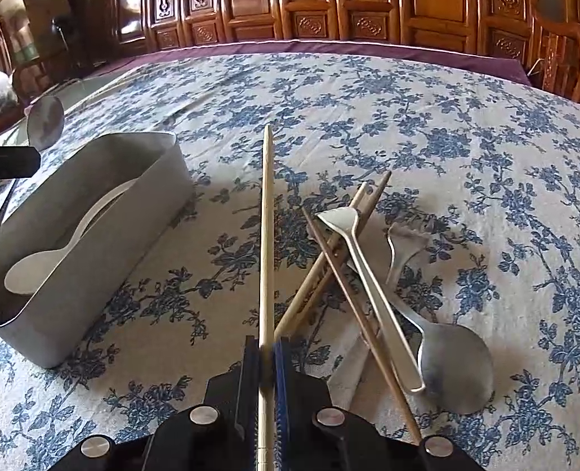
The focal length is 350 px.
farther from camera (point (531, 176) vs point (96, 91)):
point (96, 91)
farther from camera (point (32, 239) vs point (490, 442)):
point (32, 239)
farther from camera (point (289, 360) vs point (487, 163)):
point (487, 163)
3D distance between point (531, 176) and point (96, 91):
0.815 m
